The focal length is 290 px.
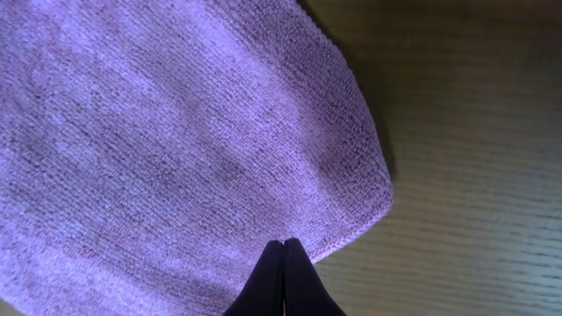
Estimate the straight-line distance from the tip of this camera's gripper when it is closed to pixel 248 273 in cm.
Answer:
5.3

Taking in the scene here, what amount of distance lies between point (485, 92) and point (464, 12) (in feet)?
0.102

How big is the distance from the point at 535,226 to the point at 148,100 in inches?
7.03

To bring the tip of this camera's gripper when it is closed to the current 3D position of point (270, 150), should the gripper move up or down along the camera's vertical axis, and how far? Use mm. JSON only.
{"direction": "up", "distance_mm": 37}

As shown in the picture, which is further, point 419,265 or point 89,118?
point 419,265

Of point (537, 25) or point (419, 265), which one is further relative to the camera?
point (419, 265)

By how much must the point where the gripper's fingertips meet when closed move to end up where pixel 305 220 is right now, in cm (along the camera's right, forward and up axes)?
(1.2, 3.4, 0.6)

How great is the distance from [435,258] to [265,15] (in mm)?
134

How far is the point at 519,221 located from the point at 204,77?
0.497 feet

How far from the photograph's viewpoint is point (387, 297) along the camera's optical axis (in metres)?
0.150

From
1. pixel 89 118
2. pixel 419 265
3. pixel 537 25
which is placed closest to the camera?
pixel 537 25

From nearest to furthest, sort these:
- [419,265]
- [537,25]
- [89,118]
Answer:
1. [537,25]
2. [89,118]
3. [419,265]

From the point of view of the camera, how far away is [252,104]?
11.4cm

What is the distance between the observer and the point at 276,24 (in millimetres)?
102

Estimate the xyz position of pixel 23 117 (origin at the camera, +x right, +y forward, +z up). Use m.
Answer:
(-0.108, 0.119, 0.017)

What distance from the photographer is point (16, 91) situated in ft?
0.385

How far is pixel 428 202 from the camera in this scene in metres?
0.128

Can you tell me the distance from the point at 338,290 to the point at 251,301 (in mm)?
107

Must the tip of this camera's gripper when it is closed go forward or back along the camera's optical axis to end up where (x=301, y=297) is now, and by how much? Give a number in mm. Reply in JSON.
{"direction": "back", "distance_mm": 34}

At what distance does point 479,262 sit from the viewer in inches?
5.39

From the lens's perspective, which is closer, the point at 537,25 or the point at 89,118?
the point at 537,25

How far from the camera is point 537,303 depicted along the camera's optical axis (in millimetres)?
142

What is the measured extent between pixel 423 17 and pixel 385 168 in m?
0.058

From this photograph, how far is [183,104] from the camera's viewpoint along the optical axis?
0.117 metres

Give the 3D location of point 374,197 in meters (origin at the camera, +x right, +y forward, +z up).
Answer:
(0.040, 0.117, -0.017)

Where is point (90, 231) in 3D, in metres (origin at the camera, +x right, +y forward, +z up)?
(-0.085, 0.128, -0.034)

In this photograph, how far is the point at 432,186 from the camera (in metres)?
0.125
